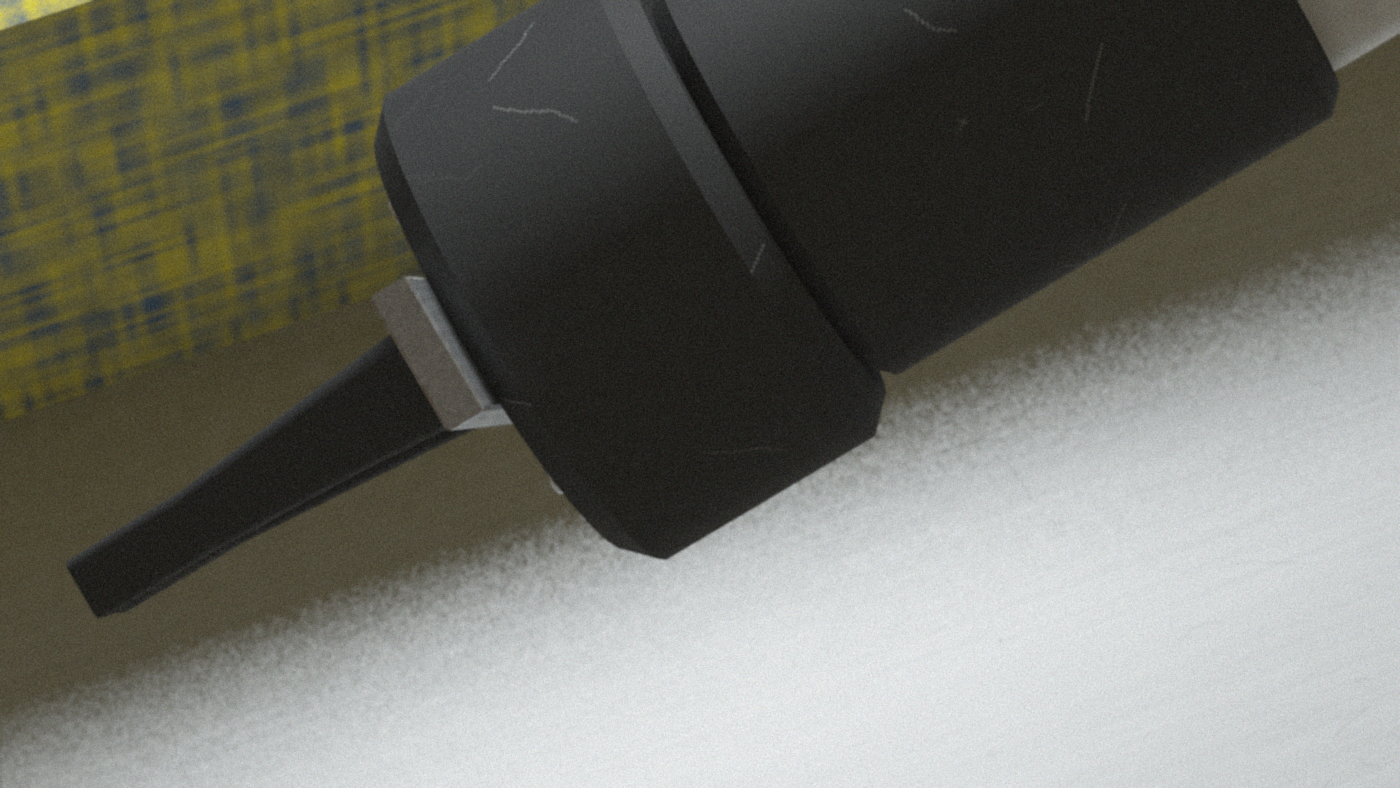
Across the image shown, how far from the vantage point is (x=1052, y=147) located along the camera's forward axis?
583 millimetres

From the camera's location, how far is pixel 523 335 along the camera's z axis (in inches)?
22.88

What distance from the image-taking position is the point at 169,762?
0.969m

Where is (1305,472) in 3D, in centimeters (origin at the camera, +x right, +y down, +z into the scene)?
(13.8, 1.8, 100.9)

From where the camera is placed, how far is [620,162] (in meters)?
0.580

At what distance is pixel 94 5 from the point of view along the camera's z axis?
879mm

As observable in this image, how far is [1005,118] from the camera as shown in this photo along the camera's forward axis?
58.0 cm

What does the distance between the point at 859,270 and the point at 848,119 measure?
0.021m

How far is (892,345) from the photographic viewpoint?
599 millimetres

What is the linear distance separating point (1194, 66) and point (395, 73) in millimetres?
388

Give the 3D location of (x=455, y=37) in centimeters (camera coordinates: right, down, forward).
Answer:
(-5.2, -7.6, 94.2)

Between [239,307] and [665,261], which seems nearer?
[665,261]

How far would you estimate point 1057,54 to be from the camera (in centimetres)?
57.8

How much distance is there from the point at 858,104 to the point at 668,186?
0.089 feet

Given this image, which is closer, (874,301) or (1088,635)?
(874,301)

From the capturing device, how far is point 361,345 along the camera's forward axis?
101.8cm

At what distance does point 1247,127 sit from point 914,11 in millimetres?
48

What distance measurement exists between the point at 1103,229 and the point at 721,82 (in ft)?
0.184

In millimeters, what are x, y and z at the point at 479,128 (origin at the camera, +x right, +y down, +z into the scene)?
(-29, -35, 590)

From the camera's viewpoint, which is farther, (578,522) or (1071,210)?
(578,522)

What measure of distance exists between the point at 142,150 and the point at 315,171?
4.8 centimetres
